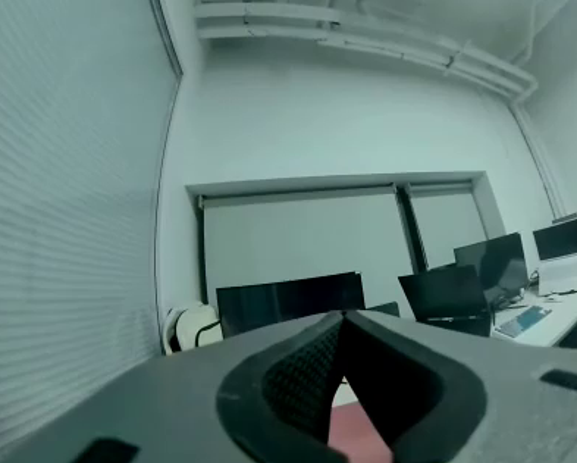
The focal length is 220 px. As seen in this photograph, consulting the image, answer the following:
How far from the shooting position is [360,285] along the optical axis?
3.097 feet

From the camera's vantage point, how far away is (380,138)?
1360mm

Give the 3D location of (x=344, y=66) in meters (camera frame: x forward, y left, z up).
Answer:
(1.517, -0.415, 1.377)

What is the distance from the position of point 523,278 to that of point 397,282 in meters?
0.92

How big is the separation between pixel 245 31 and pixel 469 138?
2006 millimetres

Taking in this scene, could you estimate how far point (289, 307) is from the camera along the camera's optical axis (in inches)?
36.75

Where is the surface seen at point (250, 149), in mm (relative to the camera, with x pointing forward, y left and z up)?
(1307, 243, 492)

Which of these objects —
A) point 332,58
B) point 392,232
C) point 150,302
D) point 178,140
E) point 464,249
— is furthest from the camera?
point 332,58

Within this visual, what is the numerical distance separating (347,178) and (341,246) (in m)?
0.43

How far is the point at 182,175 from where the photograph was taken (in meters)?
1.22

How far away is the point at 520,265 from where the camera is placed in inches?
38.39

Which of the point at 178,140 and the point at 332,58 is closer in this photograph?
the point at 178,140

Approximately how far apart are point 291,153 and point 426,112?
48.83 inches

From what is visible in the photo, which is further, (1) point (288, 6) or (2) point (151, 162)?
(1) point (288, 6)

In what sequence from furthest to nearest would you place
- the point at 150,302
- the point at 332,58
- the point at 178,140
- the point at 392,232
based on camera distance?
1. the point at 332,58
2. the point at 392,232
3. the point at 178,140
4. the point at 150,302

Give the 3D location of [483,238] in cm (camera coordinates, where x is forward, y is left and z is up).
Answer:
(143.0, -162.3, -10.8)

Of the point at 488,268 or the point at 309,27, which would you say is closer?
the point at 488,268

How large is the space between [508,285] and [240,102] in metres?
2.19

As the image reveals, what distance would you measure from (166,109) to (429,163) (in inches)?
66.41

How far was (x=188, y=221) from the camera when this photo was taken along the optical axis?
128.1 centimetres

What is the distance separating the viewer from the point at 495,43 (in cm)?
133.9

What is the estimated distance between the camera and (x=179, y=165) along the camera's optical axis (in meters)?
1.16

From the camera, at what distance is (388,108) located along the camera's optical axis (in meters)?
1.43
